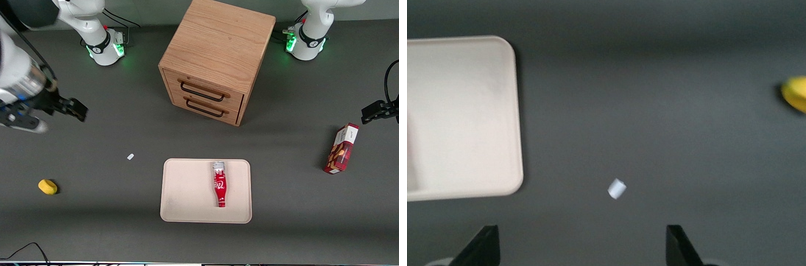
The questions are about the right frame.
Operator: The tray @ (468, 111): still ahead of the fingertips after they advance 400 mm in the direction they face?
1: No
2: Yes
Robot: 1
Operator: In the wrist cam view, is the tray @ (468, 111) up or down from where the gripper points, and by how much?
1: up: 48 mm
2: down: 48 mm
Robot: 1
Operator: how far left or right do the fingers have to go to be in line with the tray @ (468, 111)
1: left: 213 mm
2: right: 213 mm
Robot: 1
